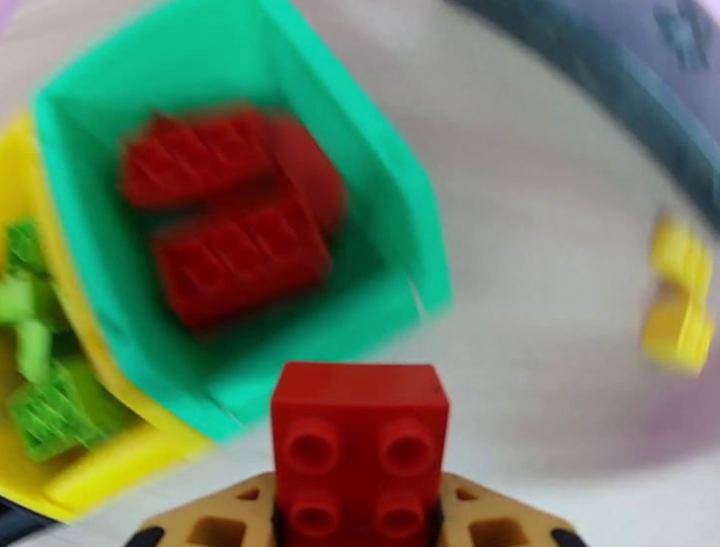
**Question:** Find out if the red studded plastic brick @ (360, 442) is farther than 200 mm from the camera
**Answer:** No.

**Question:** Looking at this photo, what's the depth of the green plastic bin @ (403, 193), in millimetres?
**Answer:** 134 mm.

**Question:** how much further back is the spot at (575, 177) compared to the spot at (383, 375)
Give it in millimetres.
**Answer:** 142 mm.

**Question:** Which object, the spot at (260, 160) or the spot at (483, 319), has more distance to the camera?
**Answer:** The spot at (483, 319).

